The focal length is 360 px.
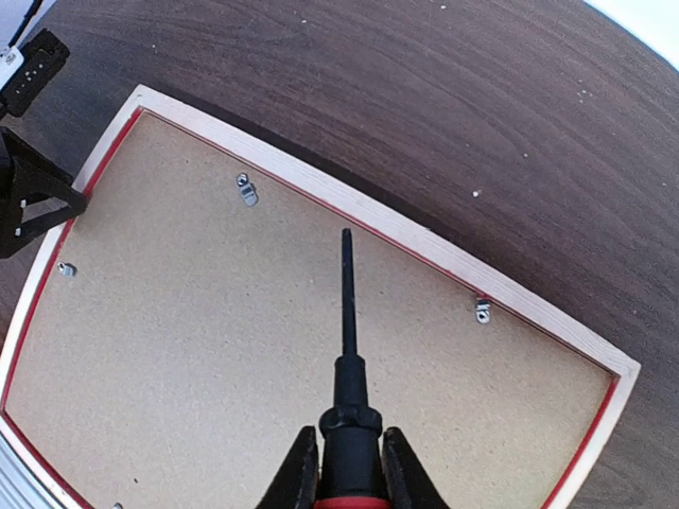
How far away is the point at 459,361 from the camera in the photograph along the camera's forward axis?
20.3 cm

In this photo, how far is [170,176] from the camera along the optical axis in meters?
0.230

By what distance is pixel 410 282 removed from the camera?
0.212 m

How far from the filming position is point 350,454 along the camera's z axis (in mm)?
75

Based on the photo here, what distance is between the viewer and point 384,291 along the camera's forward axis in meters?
0.212

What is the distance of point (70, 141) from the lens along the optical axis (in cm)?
25.3

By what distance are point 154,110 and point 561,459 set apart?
0.385 m

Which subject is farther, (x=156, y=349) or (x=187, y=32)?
(x=187, y=32)

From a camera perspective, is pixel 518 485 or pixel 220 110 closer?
pixel 518 485

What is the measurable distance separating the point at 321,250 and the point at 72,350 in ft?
0.678

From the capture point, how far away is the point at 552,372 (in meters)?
0.198

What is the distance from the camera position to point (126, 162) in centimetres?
23.4

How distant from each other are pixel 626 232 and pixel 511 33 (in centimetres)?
19.5

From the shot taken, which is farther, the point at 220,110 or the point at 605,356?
the point at 220,110

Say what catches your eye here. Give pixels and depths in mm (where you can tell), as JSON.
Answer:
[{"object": "screwdriver", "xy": [346, 318]}, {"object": "board", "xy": [212, 350], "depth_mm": 208}]

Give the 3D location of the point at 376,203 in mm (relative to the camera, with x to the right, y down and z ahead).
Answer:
(19, -29, 212)

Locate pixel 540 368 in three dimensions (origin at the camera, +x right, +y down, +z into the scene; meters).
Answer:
(0.126, 0.075, 0.200)

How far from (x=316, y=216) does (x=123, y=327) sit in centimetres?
15.4
